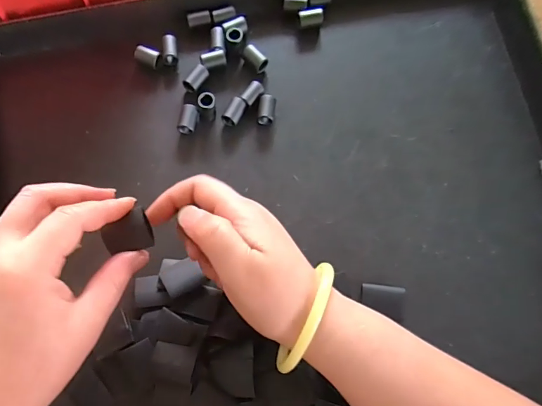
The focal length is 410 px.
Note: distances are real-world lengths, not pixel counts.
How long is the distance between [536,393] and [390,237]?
5.94 inches

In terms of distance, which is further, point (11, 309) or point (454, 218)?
point (454, 218)

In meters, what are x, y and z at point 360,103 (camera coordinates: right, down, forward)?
(0.071, -0.079, 0.363)

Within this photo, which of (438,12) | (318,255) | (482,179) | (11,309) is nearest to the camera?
(11,309)

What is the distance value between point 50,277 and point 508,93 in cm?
37.4

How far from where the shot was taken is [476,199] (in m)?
0.349

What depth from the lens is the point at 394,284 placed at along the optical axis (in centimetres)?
31.7

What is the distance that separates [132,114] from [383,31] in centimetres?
22.7

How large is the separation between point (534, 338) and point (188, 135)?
308mm

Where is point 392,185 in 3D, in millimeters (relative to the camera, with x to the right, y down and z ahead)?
(94, -12, 343)

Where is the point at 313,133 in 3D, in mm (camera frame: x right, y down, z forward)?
(32, -54, 350)

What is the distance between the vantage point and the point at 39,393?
0.623 ft

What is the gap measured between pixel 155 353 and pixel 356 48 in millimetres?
298

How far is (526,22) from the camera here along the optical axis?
0.376m

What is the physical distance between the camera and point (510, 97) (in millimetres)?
375

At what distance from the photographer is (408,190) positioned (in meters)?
0.344

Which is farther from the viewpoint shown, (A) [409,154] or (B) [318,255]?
(A) [409,154]

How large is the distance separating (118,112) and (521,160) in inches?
13.07

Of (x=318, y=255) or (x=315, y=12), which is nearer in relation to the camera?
(x=318, y=255)

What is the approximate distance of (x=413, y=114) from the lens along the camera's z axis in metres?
0.365

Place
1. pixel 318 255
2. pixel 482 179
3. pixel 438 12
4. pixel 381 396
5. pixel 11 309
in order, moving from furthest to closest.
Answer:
pixel 438 12
pixel 482 179
pixel 318 255
pixel 381 396
pixel 11 309

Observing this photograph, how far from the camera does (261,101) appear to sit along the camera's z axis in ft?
1.135

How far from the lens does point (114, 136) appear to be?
0.341 meters
